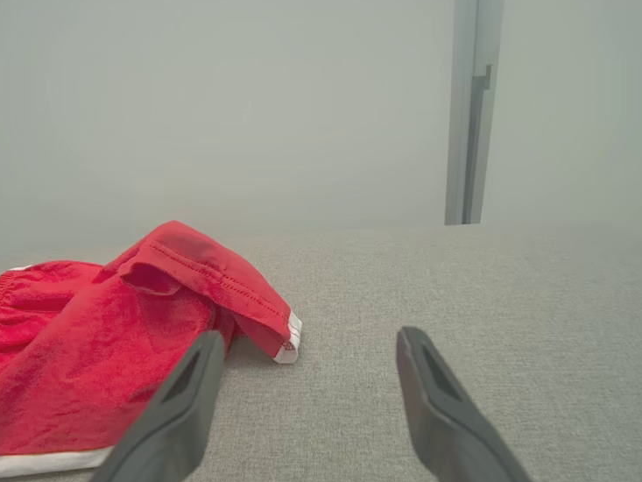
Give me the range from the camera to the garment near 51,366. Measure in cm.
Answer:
21.7 centimeters.
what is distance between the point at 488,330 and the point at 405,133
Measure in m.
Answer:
0.529 meters.
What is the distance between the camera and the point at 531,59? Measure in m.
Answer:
0.724 meters.
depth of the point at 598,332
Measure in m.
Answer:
0.300 meters.
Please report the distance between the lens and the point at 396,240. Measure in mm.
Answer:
477 millimeters.
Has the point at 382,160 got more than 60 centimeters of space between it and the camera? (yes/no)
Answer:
Yes.
